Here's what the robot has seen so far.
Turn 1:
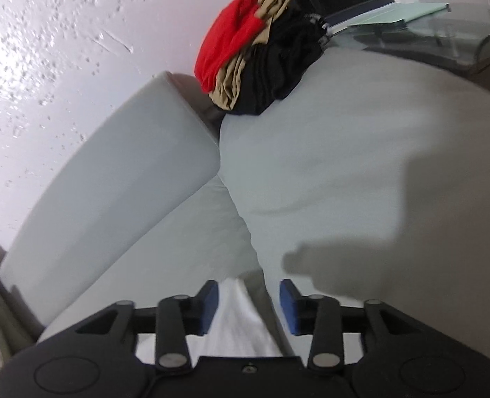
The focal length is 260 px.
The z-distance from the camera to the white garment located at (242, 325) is 23 centimetres.
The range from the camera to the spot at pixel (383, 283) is 14 centimetres.
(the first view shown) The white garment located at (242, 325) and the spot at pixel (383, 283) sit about 15 centimetres from each other.
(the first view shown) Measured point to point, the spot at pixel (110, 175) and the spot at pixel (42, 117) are 33 centimetres apart.
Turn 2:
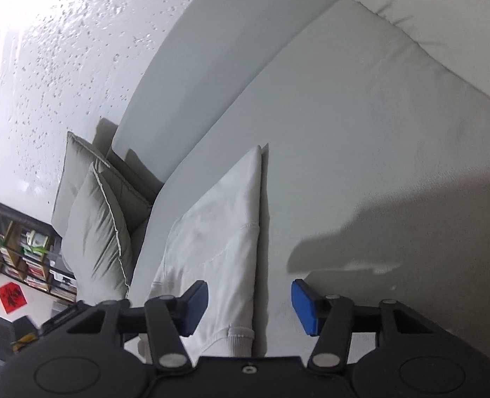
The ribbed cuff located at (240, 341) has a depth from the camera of 18 centimetres.
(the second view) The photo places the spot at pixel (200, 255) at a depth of 35 centimetres.
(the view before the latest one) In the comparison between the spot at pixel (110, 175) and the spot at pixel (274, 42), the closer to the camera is the spot at pixel (274, 42).
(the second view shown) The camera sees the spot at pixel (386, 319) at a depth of 7 centimetres.
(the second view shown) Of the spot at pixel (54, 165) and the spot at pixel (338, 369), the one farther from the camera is the spot at pixel (54, 165).
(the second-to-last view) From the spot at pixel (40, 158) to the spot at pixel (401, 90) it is 86 centimetres.
